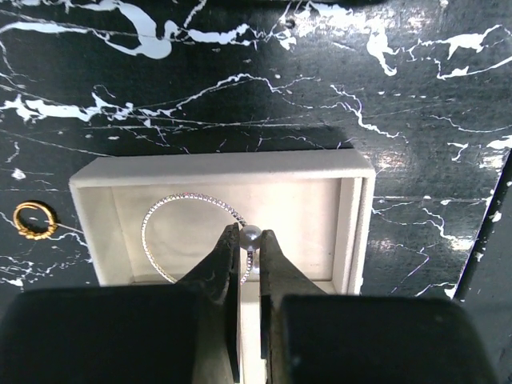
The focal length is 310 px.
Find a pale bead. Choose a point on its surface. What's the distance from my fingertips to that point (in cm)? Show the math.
Where the fingertips would meet: pixel (253, 235), depth ≈ 14.9 cm
Pale bead: pixel (250, 234), depth ≈ 13.7 cm
Ahead = object depth - fingertip depth = 13.7 - 14.9 = -1.2 cm
Right of the fingertips ≈ -0.1 cm
Down from the fingertips ≈ -0.2 cm
Straight-line distance = sqrt(ahead^2 + right^2 + down^2) = sqrt((-1.2)^2 + (-0.1)^2 + (-0.2)^2) = 1.2 cm
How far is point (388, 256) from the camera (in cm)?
18.9
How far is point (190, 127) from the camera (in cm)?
15.3
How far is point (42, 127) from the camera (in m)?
0.15
